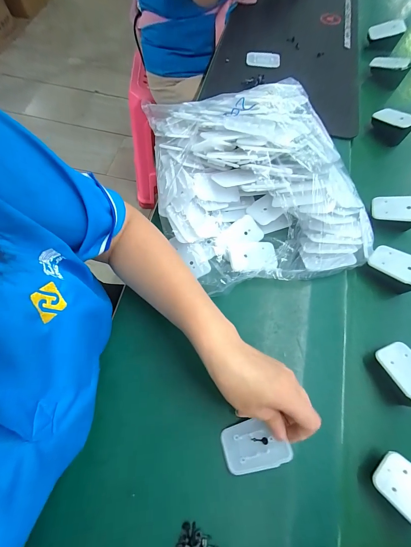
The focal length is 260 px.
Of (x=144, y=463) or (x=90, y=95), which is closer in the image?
(x=144, y=463)

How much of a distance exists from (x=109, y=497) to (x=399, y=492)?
0.942 feet

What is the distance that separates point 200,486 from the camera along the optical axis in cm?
27.5

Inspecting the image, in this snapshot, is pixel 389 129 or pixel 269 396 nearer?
pixel 269 396

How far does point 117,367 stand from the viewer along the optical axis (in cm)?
31.1

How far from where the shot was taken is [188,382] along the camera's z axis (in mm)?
317

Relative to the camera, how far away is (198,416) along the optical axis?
0.997 feet

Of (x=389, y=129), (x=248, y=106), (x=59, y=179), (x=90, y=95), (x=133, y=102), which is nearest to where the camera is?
(x=59, y=179)

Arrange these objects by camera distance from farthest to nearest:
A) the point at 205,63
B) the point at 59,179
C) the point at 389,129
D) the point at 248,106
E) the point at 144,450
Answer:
the point at 205,63 > the point at 389,129 > the point at 248,106 > the point at 144,450 > the point at 59,179

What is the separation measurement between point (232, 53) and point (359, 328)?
0.616 meters

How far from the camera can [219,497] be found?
27.3 centimetres

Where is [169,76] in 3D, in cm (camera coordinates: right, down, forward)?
(-9.7, -53.5, 70.9)

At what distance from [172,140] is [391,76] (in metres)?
0.495

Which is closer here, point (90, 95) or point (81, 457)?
point (81, 457)

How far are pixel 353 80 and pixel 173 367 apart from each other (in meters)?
0.700

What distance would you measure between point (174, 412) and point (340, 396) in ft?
0.643

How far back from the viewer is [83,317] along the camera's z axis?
0.231 metres

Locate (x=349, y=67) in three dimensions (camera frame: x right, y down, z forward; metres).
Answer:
(0.316, -0.455, 0.575)

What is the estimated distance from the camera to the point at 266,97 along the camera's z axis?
0.384 m

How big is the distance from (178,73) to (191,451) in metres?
0.841

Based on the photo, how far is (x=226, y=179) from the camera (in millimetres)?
376

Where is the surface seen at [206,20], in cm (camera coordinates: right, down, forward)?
(0.3, -57.9, 59.7)

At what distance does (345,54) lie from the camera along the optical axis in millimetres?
574
